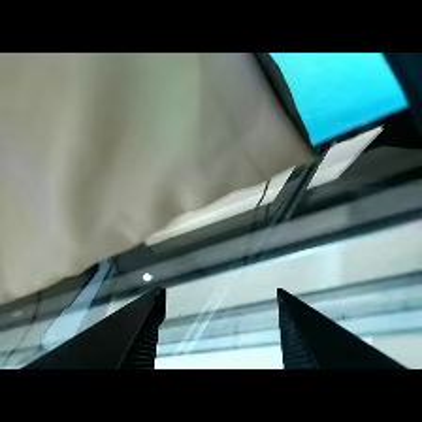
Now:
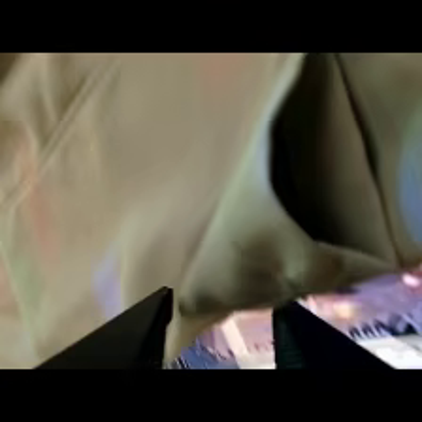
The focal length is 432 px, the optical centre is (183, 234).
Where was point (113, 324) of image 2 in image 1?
on the gripper
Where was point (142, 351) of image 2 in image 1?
on the gripper
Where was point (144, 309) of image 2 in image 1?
on the gripper
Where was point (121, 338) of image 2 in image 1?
on the gripper
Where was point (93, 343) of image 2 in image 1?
on the gripper
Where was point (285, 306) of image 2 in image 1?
on the gripper
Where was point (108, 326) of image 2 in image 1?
on the gripper
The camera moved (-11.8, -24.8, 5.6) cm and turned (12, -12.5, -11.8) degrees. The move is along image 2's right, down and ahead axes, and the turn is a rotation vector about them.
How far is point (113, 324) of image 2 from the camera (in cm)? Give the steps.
Same point in image 1: it moves with the camera, so can't triangulate
Estimated depth: about 12.8 cm
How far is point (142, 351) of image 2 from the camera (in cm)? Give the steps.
Same point in image 1: it moves with the camera, so can't triangulate
Estimated depth: about 12.4 cm
